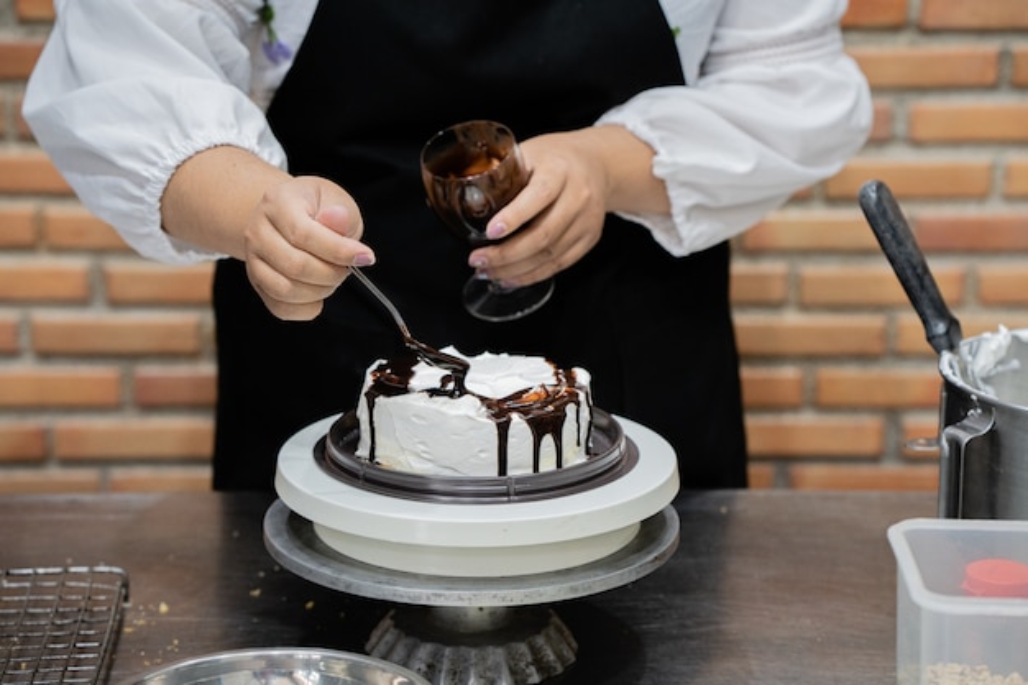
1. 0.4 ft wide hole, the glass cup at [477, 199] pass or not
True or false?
true
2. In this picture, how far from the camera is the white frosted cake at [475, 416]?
I'd estimate 4.6 ft.
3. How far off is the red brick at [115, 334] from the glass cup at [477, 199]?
2.8 ft
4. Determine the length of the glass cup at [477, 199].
Around 0.5 ft long.
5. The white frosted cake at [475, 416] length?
Estimated 0.5 ft.
